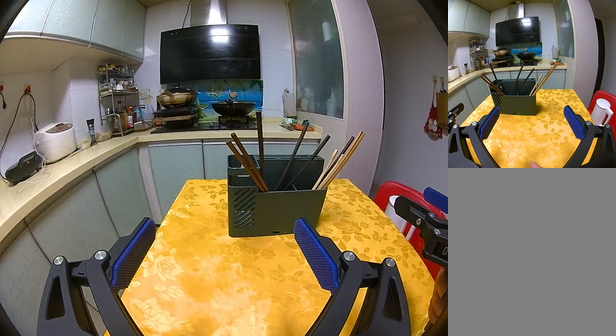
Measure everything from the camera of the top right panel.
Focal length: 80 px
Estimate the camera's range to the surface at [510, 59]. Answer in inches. 52 in
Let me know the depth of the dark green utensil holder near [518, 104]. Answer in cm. 34 cm
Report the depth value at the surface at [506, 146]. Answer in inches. 8 in
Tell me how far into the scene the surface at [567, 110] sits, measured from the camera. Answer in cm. 10 cm
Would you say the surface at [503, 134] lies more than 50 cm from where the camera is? no
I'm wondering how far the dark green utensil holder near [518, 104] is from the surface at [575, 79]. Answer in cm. 66 cm
